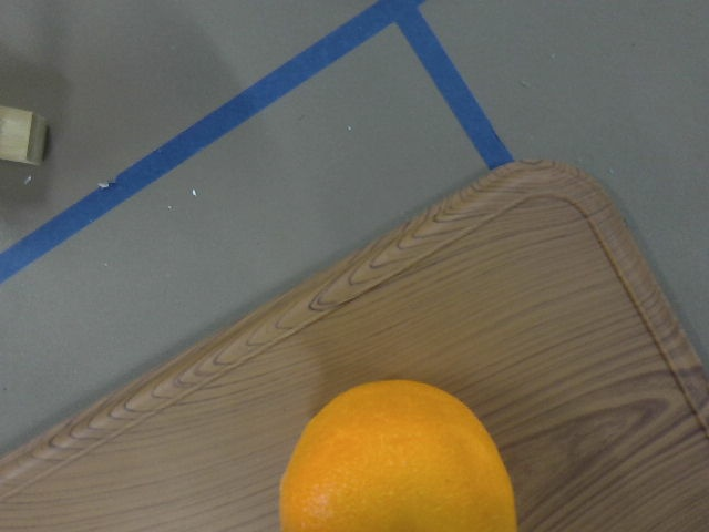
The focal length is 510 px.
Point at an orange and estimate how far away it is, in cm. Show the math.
Position in the image: (400, 461)
Endpoints: (291, 456), (500, 456)
Apparent size = 500 − 291 = 209 px
Actual size ≈ 6.4 cm
Depth = focal length × actual size ÷ apparent size = 510 × 6.4 ÷ 209 = 15.6 cm
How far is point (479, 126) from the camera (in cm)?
20.2
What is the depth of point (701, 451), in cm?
19.0
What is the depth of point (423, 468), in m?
0.142
